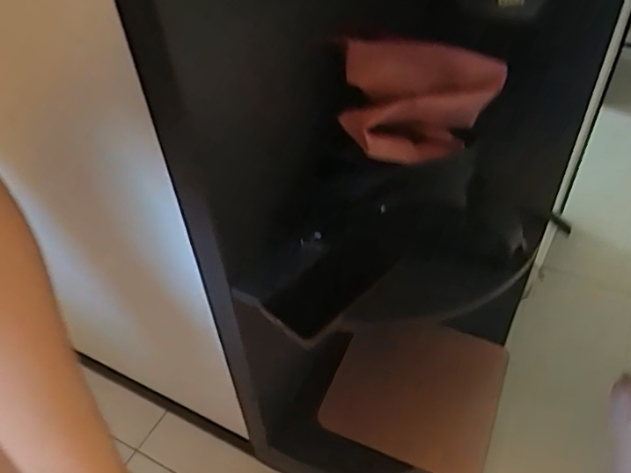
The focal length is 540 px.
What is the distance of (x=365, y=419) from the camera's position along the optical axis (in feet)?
3.066

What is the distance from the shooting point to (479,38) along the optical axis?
2.030 feet

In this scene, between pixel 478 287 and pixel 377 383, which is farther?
pixel 377 383

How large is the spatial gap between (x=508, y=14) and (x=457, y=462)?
0.685 metres

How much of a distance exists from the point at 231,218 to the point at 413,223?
24.1 centimetres

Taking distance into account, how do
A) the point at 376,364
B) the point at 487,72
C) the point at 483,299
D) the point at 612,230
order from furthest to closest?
the point at 612,230 → the point at 376,364 → the point at 487,72 → the point at 483,299

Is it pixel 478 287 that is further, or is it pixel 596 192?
pixel 596 192

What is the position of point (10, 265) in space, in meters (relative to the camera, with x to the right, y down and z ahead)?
(-0.170, 0.016, 0.300)

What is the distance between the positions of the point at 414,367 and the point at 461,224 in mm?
366

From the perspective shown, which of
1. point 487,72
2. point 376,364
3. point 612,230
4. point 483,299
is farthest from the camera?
point 612,230

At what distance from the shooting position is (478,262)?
0.622m

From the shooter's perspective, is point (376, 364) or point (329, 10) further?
point (376, 364)

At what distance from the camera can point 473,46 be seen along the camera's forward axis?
25.39 inches

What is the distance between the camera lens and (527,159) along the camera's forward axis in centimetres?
93.4

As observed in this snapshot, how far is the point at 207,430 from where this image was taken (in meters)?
1.040

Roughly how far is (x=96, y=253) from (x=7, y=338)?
0.496 meters

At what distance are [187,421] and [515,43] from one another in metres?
0.874

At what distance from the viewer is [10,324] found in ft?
1.008

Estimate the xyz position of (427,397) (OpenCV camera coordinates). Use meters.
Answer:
(0.188, 0.272, 0.903)

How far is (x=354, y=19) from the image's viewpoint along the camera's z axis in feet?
2.264

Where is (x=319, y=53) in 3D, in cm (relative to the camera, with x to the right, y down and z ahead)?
(0.4, -21.3, 62.4)

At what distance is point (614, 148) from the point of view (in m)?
1.530

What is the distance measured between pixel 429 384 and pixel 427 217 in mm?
380
